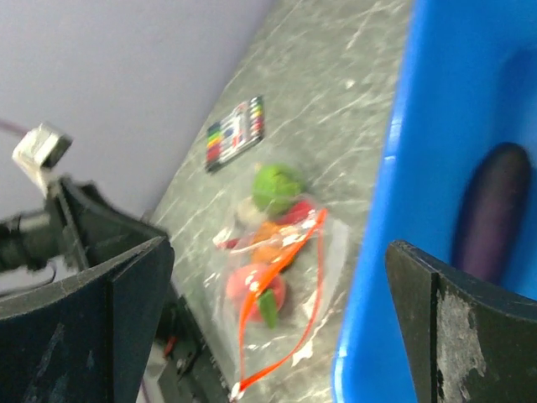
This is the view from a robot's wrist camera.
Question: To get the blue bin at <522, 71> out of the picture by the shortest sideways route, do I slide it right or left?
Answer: right

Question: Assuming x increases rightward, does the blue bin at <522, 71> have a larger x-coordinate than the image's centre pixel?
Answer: yes

